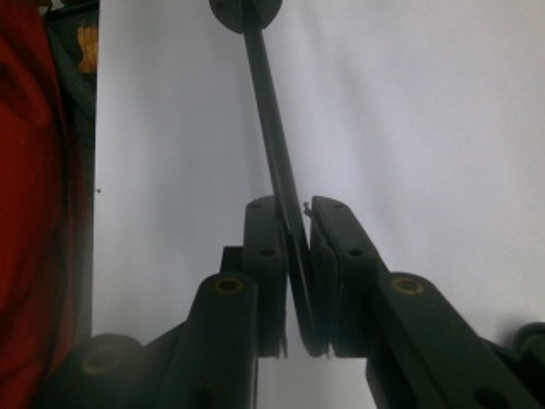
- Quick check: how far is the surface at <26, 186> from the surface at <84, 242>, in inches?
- 1.9 inches
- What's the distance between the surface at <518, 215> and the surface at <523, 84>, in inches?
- 2.0 inches
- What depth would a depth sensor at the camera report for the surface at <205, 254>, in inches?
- 6.2 inches
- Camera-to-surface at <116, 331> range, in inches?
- 6.3 inches
